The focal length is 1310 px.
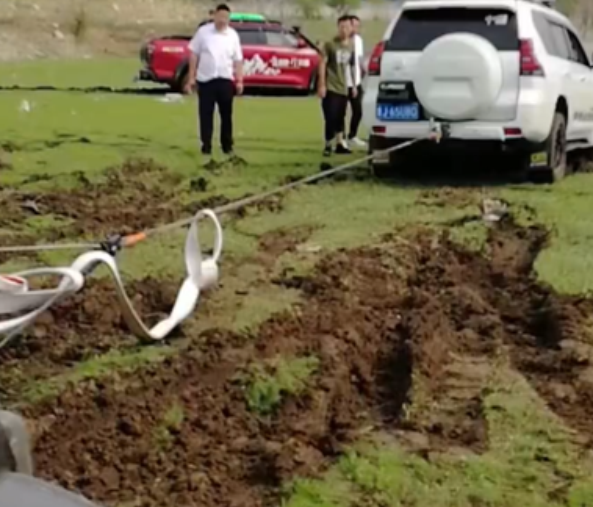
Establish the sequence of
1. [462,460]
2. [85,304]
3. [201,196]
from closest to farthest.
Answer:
[462,460]
[85,304]
[201,196]

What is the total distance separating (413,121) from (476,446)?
761 centimetres

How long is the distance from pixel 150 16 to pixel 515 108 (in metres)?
50.9

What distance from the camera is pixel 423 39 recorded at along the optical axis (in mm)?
12661

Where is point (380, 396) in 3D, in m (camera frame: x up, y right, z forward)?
(-0.66, 0.39, 5.99)

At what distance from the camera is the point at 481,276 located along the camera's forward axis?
8405 millimetres

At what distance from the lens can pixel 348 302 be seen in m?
7.51

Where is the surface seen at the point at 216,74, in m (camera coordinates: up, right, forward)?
(2.01, -0.89, 14.68)

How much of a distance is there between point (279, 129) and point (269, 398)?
44.1ft

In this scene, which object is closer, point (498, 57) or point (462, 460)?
point (462, 460)

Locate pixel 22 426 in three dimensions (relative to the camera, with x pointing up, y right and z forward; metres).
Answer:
(-0.29, -0.46, 2.21)

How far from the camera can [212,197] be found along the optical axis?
1176cm

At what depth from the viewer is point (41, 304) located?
445cm

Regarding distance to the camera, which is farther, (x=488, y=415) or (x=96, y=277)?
(x=96, y=277)

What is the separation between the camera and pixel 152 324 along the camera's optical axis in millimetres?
7154

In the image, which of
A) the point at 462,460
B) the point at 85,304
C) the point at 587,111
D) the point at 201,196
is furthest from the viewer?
the point at 587,111

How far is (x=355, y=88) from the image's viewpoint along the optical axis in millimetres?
15894

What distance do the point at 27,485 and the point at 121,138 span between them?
15.1 metres

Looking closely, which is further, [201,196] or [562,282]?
[201,196]

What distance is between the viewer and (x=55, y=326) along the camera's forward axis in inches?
275

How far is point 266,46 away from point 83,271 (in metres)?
23.5

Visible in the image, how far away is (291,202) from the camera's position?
11547 mm

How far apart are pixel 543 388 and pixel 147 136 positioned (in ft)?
38.8
